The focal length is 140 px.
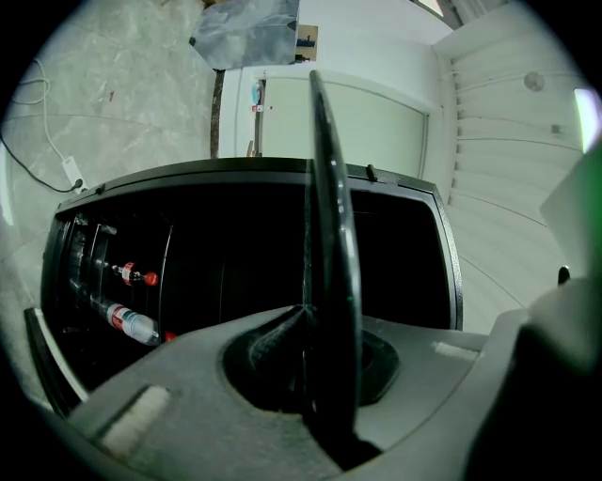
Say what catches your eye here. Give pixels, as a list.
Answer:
- shelf [263, 240]

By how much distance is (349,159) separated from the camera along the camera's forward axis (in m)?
1.419

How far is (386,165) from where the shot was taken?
145.1 centimetres

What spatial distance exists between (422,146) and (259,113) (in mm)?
2037

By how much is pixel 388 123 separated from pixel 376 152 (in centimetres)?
41.1

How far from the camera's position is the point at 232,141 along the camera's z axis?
1.097m

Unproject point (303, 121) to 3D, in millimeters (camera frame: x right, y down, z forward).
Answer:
(12, -1223, 1243)

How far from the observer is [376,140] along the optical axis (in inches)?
52.35

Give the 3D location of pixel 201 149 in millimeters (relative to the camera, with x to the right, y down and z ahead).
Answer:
(-901, -795, 996)

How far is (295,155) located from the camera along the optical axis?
1.399 meters

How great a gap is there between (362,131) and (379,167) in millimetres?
465

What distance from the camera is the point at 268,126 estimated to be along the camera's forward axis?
1.253 meters

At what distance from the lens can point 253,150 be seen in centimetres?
133.8

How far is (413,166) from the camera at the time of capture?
1.451 meters
